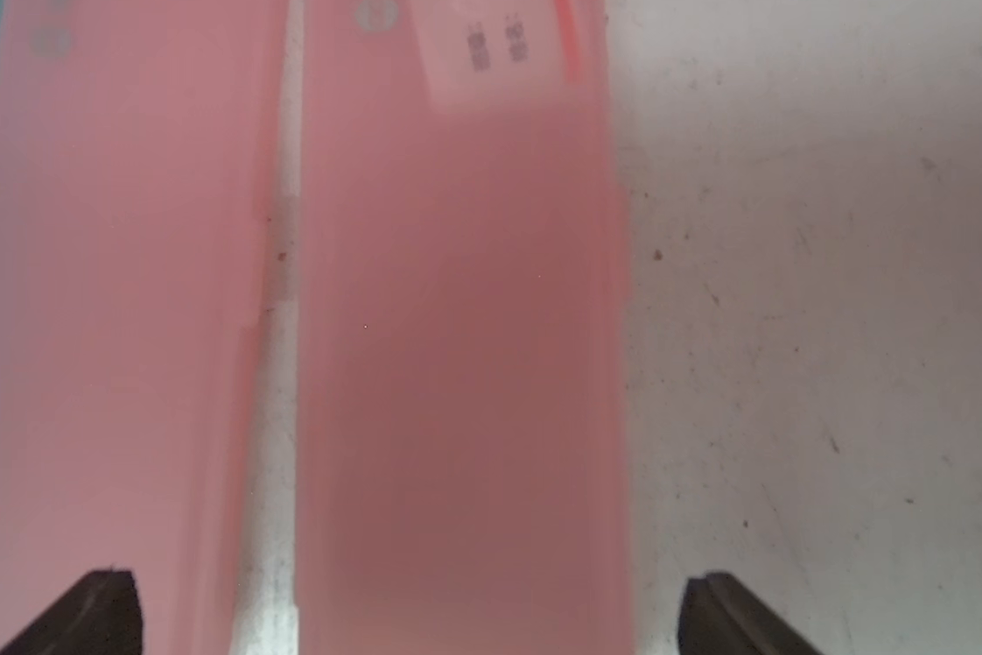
Input: Going 5 inches along the direction the fingers point: short of the pink case at [106, 341] still?
Output: no
Input: How far apart sideways are the gripper tips and the pink case at [106, 341], and in what direction (inches)?
Output: left 3.2 inches
